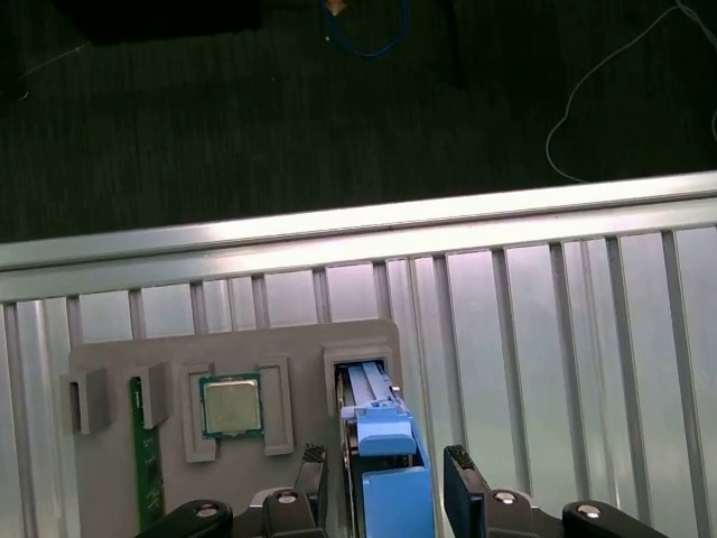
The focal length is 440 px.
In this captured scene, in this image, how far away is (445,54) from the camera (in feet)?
3.72

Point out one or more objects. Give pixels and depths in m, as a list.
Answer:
- chip (231, 407): 0.264 m

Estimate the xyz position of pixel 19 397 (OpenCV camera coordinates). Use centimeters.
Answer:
(-21.4, 7.8, 27.6)

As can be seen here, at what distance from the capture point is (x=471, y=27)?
1141 millimetres

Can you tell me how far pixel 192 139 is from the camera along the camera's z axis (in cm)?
109.1

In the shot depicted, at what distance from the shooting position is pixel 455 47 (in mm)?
1136

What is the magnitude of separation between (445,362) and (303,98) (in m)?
0.98

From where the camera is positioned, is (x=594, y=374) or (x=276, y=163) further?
(x=276, y=163)

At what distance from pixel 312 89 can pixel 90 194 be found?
60.6cm

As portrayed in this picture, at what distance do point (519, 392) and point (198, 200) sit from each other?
0.97 metres

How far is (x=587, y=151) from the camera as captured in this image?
1.14 meters

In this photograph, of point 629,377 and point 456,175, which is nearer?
point 629,377

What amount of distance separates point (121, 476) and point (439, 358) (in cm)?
21.3

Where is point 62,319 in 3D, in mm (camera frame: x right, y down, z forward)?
(-189, 29, 279)

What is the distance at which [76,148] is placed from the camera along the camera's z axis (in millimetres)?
1080

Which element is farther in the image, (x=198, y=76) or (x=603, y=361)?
(x=198, y=76)

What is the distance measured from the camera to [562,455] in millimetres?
291

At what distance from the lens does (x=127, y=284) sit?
0.28 m
